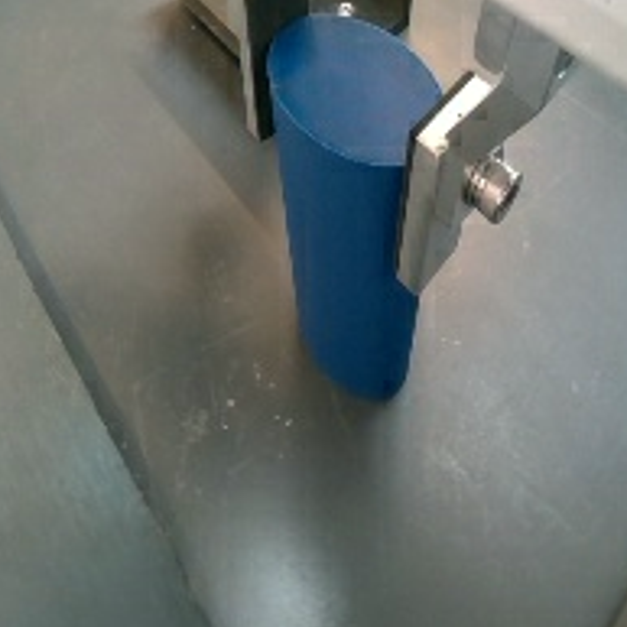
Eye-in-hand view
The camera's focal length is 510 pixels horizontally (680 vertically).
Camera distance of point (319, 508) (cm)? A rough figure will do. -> 19 cm
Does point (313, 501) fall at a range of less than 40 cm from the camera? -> Yes
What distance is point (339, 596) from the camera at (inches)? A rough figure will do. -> 7 in
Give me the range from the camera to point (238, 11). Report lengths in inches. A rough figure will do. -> 5 in
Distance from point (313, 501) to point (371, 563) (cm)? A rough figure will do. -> 3 cm
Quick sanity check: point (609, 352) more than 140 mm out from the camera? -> Yes
